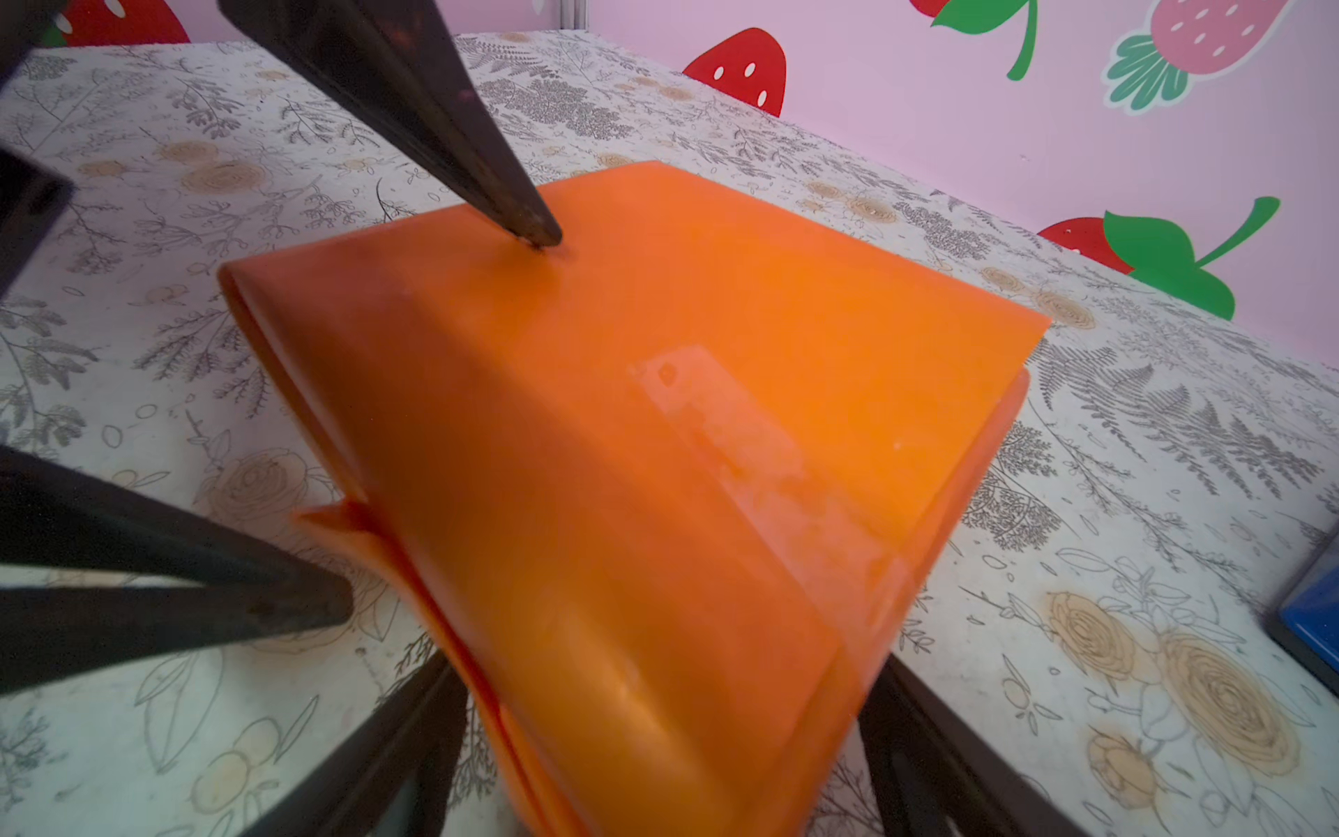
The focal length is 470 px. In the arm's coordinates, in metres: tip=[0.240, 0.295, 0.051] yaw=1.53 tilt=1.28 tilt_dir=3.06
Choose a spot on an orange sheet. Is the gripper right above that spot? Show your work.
Orange sheet: at (657, 437)
Going straight down, the gripper lands at: (656, 675)
Gap right in the picture ≈ -0.006 m
Gap up in the picture ≈ 0.024 m
Picture right, in the arm's axes = (cos(yaw), sin(yaw)) = (cos(1.53), sin(1.53)) = (0.041, 0.999)
Picture up, in the arm's axes = (-sin(yaw), cos(yaw)) = (-0.999, 0.041)
Move = gap right × picture right + gap up × picture up = -0.006 × (0.041, 0.999) + 0.024 × (-0.999, 0.041) = (-0.024, -0.005) m
Target = tip + move = (0.240, 0.295) + (-0.024, -0.005) = (0.216, 0.290) m
Length of the move = √((-0.024)² + (-0.005)²) = 0.025 m
Lined up (within 0.02 m)? 0.025 ≥ 0.02, so no
